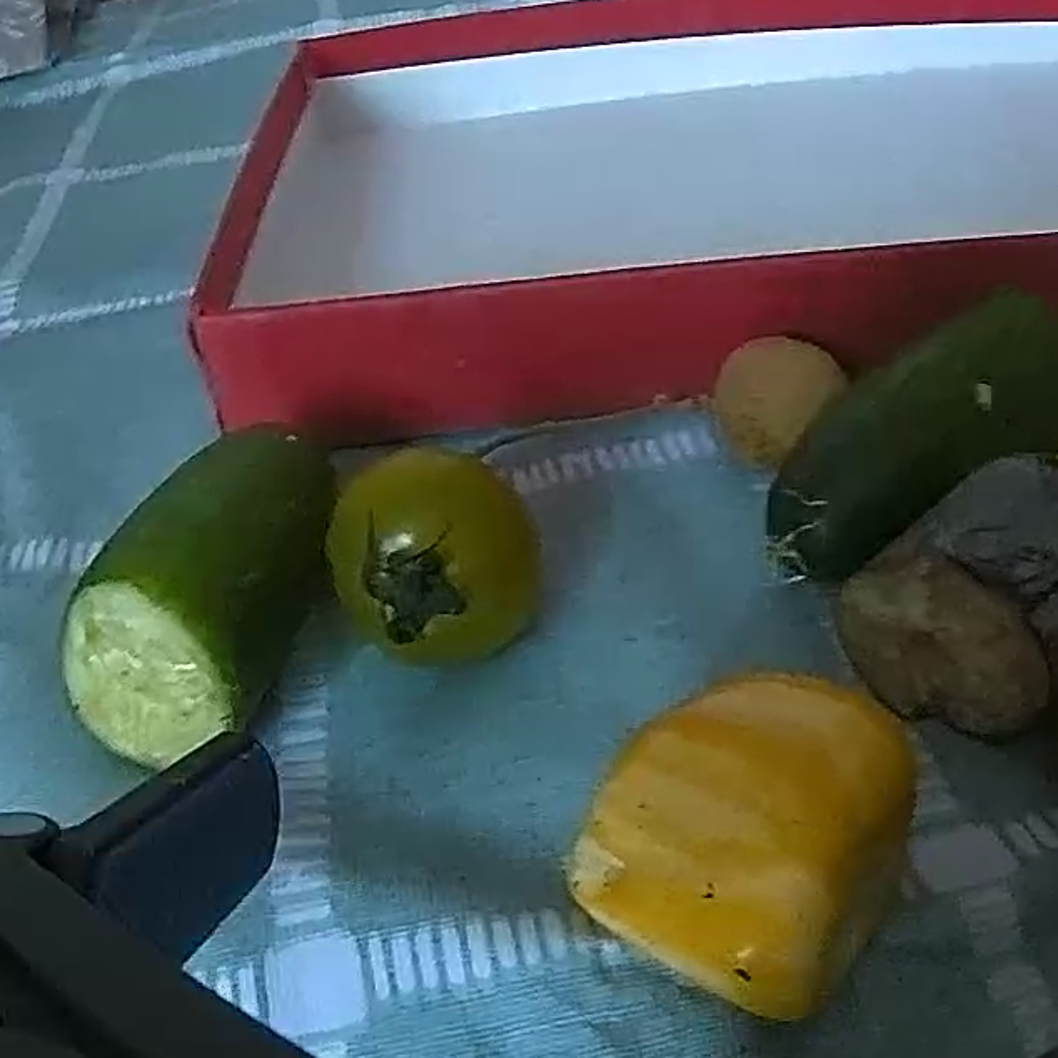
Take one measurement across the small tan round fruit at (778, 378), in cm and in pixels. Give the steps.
Physical size ≈ 2.4 cm
Opposite edges: (725, 442), (808, 343)
Size in pixels = √((808 - 725)² + (442 - 343)²) = 129 px
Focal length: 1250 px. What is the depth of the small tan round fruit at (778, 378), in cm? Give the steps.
Depth = focal length × physical size / size in pixels = 1250 × 2.4 / 129 = 23.3 cm
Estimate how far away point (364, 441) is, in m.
0.248
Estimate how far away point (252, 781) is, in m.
0.124
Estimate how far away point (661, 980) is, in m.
0.150
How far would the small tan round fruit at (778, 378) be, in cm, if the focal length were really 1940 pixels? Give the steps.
Depth = focal length × physical size / size in pixels = 1940 × 2.4 / 129 = 36.1 cm
